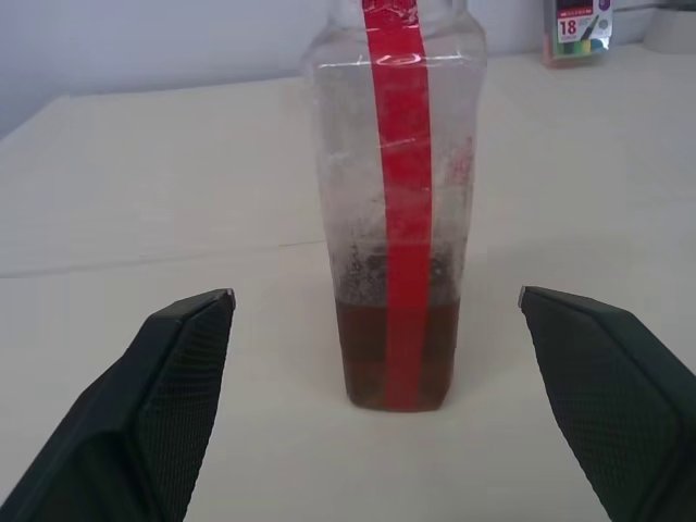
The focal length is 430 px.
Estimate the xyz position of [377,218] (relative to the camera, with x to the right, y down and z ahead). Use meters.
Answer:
(0.009, -0.014, 0.133)

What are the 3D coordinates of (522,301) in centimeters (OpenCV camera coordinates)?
(4.3, 1.0, 10.4)

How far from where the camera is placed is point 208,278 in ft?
0.849

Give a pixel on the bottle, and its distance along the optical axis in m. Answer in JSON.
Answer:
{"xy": [396, 207], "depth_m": 0.130}

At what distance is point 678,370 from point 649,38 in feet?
2.270

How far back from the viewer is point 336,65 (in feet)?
0.370

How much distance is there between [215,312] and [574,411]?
0.074 metres

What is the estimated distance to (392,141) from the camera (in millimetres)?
120

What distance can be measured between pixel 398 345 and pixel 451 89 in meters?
0.090

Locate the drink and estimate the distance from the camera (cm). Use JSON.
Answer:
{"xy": [394, 353], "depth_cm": 16.1}

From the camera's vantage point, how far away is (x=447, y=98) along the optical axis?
0.114 meters

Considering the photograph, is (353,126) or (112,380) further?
(353,126)

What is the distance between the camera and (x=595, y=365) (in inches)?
2.86

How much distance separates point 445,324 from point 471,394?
0.134 feet

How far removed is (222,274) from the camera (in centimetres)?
25.9

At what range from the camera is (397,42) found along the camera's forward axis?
10.9 centimetres

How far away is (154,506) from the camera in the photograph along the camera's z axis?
0.204 feet

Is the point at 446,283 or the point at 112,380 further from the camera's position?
the point at 446,283

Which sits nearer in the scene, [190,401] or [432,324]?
[190,401]
